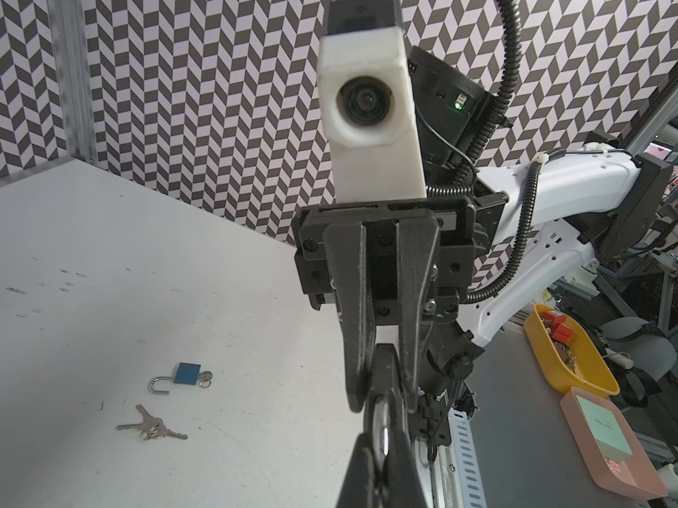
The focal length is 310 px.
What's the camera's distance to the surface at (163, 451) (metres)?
0.340 m.
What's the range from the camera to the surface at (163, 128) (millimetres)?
692 mm.
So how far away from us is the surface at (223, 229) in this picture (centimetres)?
66.4 cm.
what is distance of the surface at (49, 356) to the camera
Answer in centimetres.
38.4 cm.
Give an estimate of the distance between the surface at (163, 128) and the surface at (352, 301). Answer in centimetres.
71.7 cm.
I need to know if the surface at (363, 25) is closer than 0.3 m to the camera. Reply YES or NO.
YES.
